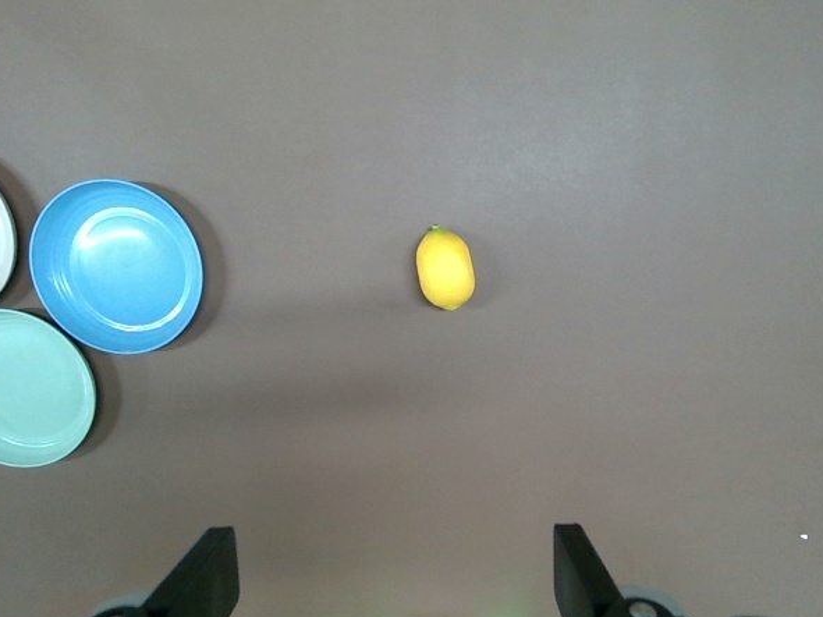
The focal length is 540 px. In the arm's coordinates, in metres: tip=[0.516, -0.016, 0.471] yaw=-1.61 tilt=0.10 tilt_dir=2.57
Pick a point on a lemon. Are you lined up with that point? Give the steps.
Lemon: at (446, 272)
Where the gripper would land: (439, 304)
Offset right in the image: about 0.009 m
Offset up in the image: about 0.042 m
Image right, in the arm's axes = (cos(yaw), sin(yaw)) = (cos(-1.61), sin(-1.61)) = (-0.039, -0.999)
Image up, in the arm's axes = (-sin(yaw), cos(yaw)) = (0.999, -0.039)
Move = offset right * image right + offset up * image up = 0.009 * (-0.039, -0.999) + 0.042 * (0.999, -0.039) = (0.042, -0.011) m
Target = tip + move = (0.516, -0.016) + (0.042, -0.011) = (0.558, -0.027) m
Distance to move = sqrt(0.042^2 + (-0.011)^2) = 0.043 m
Lined up (within 0.02 m)? 0.043 >= 0.02, so no
